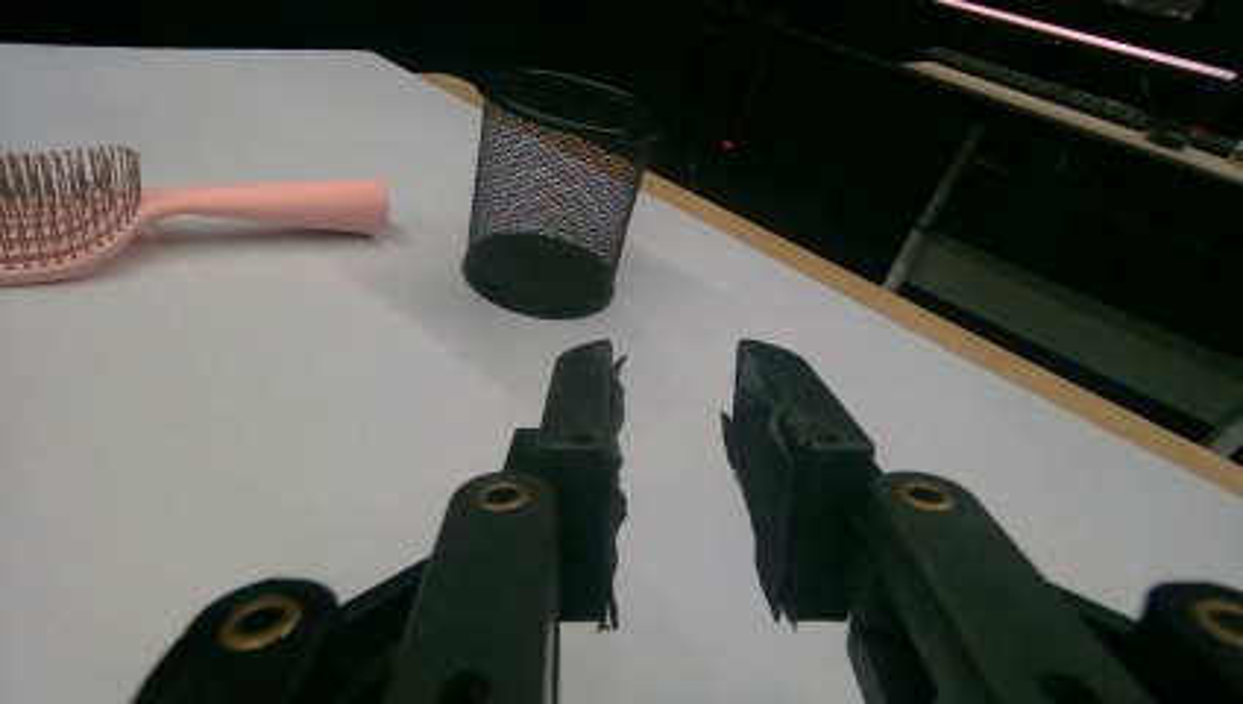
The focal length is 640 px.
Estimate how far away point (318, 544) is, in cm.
19.1
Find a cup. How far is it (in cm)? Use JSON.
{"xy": [567, 139], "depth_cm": 27.0}
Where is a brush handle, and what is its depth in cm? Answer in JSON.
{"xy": [344, 206], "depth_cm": 32.4}
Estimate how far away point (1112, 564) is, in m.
0.27
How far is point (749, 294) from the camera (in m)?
0.40
